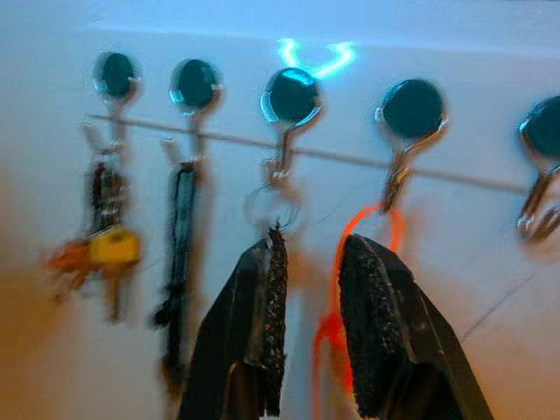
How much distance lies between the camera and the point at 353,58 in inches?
4.55

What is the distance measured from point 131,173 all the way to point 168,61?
50 millimetres

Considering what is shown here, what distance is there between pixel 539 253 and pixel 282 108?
9.1 cm

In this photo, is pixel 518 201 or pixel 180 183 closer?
pixel 518 201

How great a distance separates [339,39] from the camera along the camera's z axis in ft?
0.381

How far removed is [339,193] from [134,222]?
9.4 cm

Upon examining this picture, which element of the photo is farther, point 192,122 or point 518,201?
point 192,122

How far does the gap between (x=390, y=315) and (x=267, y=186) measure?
0.232 ft

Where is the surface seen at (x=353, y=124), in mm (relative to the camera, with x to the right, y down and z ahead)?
(24, -27, 118)

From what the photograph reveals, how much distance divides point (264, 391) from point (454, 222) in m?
0.076

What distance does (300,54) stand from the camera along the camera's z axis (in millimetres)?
121

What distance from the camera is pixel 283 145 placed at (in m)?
0.127

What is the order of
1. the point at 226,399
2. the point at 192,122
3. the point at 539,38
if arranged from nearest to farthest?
the point at 226,399
the point at 539,38
the point at 192,122

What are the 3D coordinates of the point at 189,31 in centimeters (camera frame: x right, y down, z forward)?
(-3.5, -6.7, 13.6)

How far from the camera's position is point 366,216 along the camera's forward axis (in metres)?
0.119

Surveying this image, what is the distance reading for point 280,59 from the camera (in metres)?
0.124

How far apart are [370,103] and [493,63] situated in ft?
0.117

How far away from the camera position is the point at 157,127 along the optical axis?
0.488 feet

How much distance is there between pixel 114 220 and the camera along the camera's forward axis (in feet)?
0.512

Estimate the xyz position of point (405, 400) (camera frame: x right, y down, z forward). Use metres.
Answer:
(0.025, 0.038, 0.069)

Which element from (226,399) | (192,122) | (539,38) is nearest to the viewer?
(226,399)

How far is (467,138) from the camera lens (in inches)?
4.18

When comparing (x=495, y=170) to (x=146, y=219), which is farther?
(x=146, y=219)
